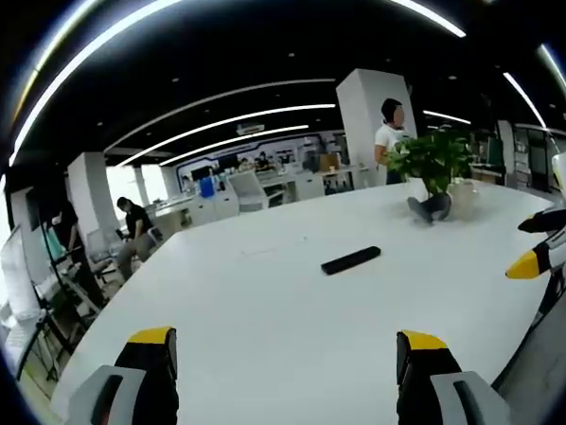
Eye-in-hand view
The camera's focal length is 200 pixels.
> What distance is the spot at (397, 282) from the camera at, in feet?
1.1
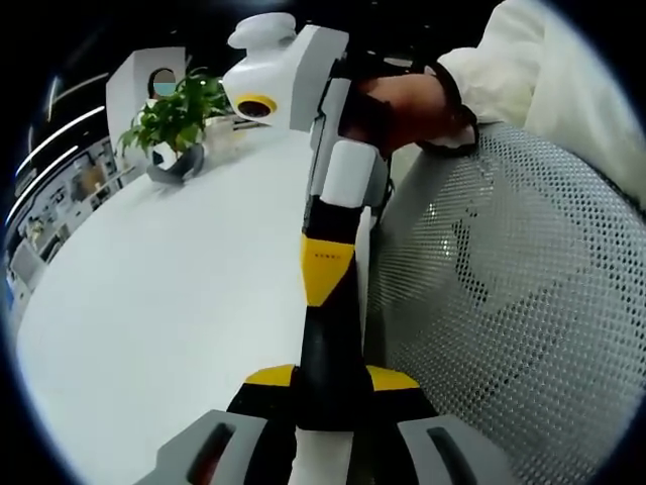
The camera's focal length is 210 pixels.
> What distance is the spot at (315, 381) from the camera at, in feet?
0.3
